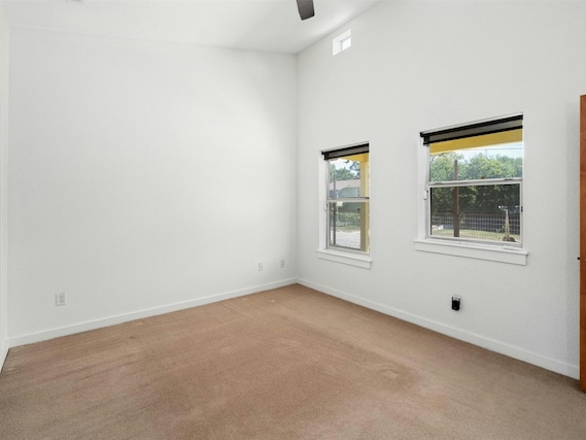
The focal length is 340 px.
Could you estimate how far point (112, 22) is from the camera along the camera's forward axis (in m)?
3.30

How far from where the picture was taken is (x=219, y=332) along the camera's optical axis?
3.38 meters

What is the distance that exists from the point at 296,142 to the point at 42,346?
3844 mm

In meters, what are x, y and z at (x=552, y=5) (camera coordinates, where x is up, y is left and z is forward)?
(1.54, -1.87, 2.56)

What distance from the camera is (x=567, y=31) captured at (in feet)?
8.22

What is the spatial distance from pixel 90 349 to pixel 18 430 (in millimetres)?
1090

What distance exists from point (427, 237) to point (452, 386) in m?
1.53

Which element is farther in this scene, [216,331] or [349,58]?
[349,58]

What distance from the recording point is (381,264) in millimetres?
3894

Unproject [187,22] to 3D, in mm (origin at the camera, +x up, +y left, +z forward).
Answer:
(2037, 1086, 3509)

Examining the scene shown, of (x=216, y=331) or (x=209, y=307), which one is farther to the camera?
(x=209, y=307)

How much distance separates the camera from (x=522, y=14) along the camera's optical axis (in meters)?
2.71

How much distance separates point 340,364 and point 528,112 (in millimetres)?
2421

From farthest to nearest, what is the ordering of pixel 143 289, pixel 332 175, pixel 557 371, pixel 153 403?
pixel 332 175
pixel 143 289
pixel 557 371
pixel 153 403

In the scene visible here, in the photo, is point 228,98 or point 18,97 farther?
point 228,98

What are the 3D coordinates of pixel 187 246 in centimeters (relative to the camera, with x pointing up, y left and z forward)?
(-32, 127, 410)

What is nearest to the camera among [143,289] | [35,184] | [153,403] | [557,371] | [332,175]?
[153,403]

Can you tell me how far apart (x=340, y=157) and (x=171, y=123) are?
2.15 m

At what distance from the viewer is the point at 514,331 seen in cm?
285

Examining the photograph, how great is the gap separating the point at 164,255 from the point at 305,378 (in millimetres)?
2245

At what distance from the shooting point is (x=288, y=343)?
10.2 feet

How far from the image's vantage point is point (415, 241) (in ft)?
11.6

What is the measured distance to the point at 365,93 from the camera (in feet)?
13.1
